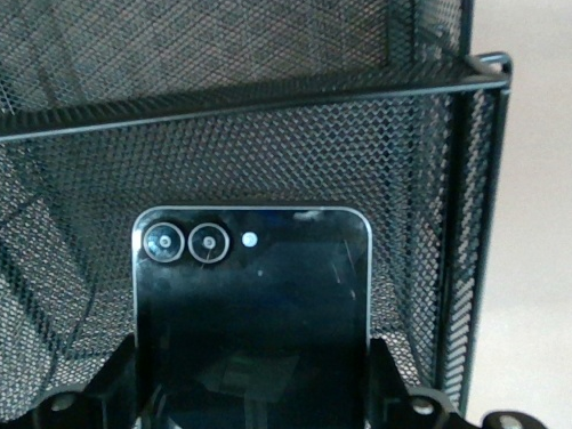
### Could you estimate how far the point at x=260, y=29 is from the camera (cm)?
25.0 centimetres

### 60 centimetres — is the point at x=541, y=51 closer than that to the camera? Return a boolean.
true

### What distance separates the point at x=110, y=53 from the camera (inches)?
10.1 inches

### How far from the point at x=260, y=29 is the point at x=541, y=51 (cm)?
17.0 centimetres

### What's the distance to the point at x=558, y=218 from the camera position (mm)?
325 millimetres

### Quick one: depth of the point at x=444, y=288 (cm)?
18.8 centimetres

